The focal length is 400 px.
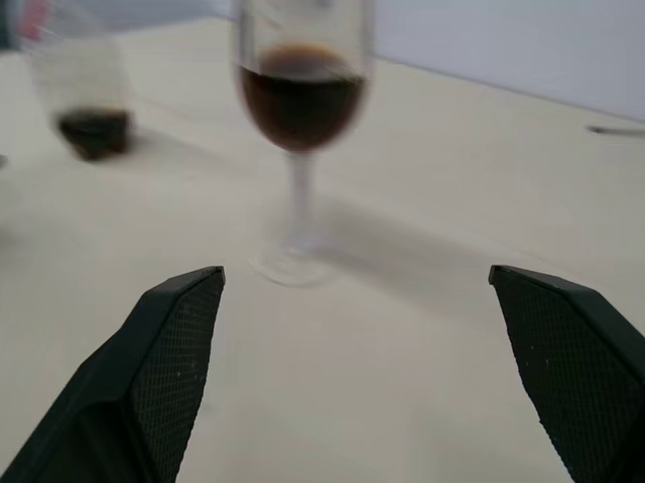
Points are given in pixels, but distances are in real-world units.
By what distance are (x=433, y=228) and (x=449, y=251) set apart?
0.094 feet

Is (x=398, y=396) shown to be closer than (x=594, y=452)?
No

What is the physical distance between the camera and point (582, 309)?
7.1 centimetres

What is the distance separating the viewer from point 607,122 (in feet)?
1.72

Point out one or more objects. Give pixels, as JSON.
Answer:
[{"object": "drink", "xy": [302, 105]}]

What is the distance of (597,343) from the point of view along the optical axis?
0.214 feet

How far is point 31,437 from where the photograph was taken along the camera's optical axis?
5.2cm

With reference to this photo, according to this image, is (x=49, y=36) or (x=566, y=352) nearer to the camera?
(x=566, y=352)

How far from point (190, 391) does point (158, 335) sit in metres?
0.02

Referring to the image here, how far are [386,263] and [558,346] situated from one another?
0.713 feet

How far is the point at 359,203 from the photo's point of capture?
13.67 inches

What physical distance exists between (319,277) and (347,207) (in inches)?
3.42

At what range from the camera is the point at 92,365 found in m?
0.06

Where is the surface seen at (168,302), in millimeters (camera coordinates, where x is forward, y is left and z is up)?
(72, 27, -11)

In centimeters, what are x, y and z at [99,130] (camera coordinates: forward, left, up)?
(35.9, 19.7, 10.2)

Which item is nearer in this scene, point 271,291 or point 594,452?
point 594,452

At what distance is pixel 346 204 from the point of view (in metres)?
0.34

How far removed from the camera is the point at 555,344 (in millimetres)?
76
